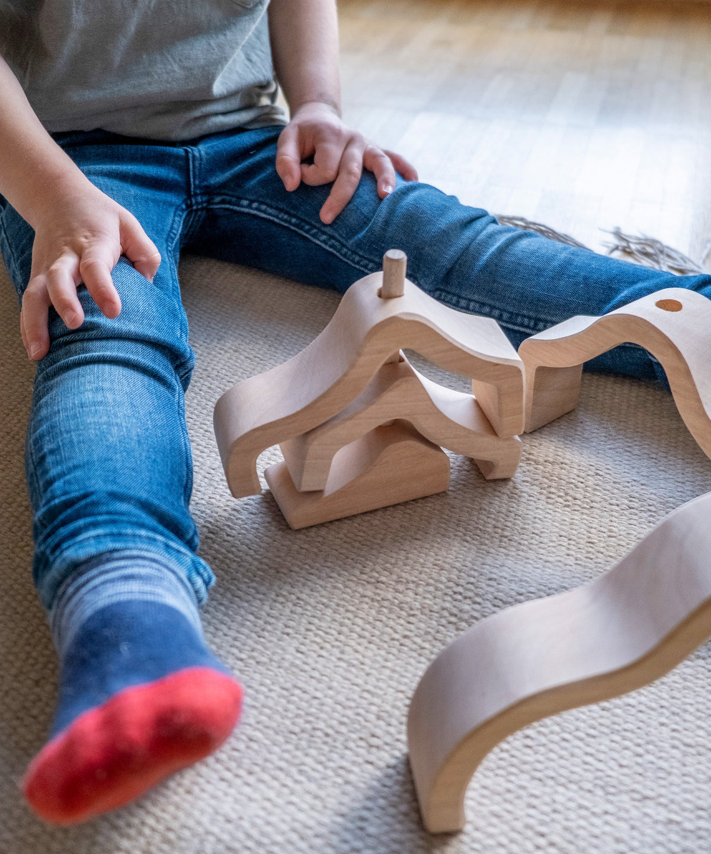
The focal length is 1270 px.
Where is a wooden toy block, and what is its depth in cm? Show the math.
Pixel: (359, 363)
Edge pixels: (213, 419), (497, 324)
Span in the image = √((497 - 213)² + (419 - 324)²) = 299 px
Actual span ≈ 18.9 cm
Distance from the camera = focal length × actual span / span in the image = 1270 × 18.9 / 299 = 80.3 cm
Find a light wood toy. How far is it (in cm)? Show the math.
Pixel: (375, 405)
Edge pixels: (224, 465), (513, 352)
Span in the image = √((513 - 224)² + (465 - 352)²) = 310 px
Actual span ≈ 20.1 cm
Distance from the camera = focal length × actual span / span in the image = 1270 × 20.1 / 310 = 82.3 cm
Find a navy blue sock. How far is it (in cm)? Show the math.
Pixel: (128, 689)
Edge pixels: (92, 815), (161, 564)
Span in the image = √((161 - 92)² + (815 - 564)²) = 260 px
Actual span ≈ 13.2 cm
Distance from the camera = focal length × actual span / span in the image = 1270 × 13.2 / 260 = 64.5 cm
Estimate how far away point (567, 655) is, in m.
0.657
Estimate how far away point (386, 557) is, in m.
0.848
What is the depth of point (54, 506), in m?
0.735
